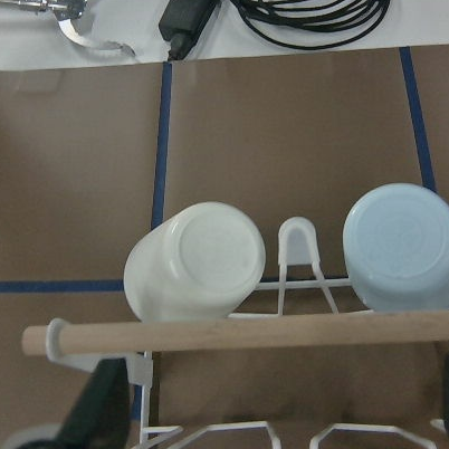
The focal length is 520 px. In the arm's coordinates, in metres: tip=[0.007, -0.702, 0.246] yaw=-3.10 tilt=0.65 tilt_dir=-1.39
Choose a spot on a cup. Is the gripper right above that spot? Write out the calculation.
Cup: at (193, 269)
Spot straight below the gripper: (303, 433)
Gap right in the image ~ -0.048 m
Gap up in the image ~ 0.068 m
Image right, in the arm's axes = (cos(yaw), sin(yaw)) = (cos(-3.10), sin(-3.10)) = (-0.999, -0.042)
Image up, in the arm's axes = (-sin(yaw), cos(yaw)) = (0.042, -0.999)
Move = gap right * image right + gap up * image up = -0.048 * (-0.999, -0.042) + 0.068 * (0.042, -0.999) = (0.051, -0.066) m
Target = tip + move = (0.007, -0.702) + (0.051, -0.066) = (0.058, -0.768) m
Distance to move = sqrt(0.051**2 + (-0.066)**2) = 0.083 m
Lined up (within 0.02 m)? 0.083 >= 0.02, so no
